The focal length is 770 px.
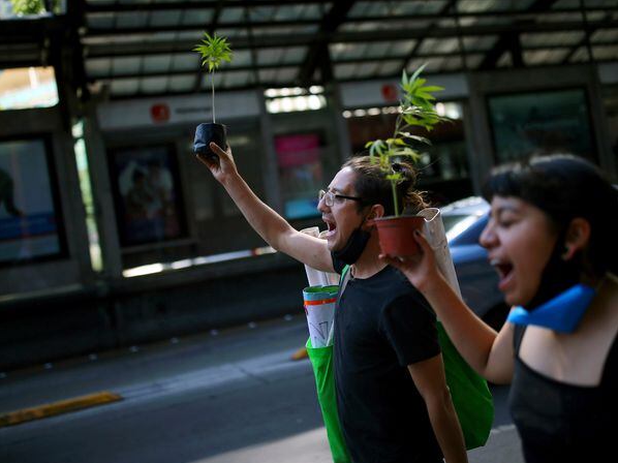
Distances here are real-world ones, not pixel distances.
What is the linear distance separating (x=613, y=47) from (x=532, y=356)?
16777 mm

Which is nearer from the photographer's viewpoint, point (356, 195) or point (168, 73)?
point (356, 195)

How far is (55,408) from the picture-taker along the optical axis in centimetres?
775

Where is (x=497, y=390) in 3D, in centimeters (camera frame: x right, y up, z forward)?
(153, -129, 629)

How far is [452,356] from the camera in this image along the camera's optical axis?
2.46 m

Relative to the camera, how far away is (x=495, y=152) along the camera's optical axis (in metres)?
15.2

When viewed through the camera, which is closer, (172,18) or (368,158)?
(368,158)

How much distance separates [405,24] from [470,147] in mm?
2688

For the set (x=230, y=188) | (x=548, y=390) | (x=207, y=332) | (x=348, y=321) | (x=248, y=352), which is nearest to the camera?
(x=548, y=390)

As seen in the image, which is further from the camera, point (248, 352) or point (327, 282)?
point (248, 352)

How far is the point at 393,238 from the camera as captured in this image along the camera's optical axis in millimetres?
1785

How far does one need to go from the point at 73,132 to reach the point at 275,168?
3401 millimetres

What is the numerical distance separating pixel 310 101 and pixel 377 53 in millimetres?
1750

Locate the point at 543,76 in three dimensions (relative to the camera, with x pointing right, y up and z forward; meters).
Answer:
(4.73, 3.12, 15.64)

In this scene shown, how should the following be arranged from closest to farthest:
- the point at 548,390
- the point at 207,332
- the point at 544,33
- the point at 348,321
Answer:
the point at 548,390 < the point at 348,321 < the point at 207,332 < the point at 544,33

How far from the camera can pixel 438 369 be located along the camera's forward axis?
222 centimetres

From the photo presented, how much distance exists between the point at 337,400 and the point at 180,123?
10.4 metres

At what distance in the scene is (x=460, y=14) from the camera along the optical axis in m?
13.8

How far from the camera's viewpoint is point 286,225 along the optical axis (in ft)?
10.3

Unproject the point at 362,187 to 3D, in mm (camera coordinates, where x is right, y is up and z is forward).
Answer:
(173, 143, 2520)

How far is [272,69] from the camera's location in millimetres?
13734

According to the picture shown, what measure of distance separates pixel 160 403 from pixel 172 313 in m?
4.41

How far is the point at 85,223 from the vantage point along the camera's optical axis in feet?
38.8
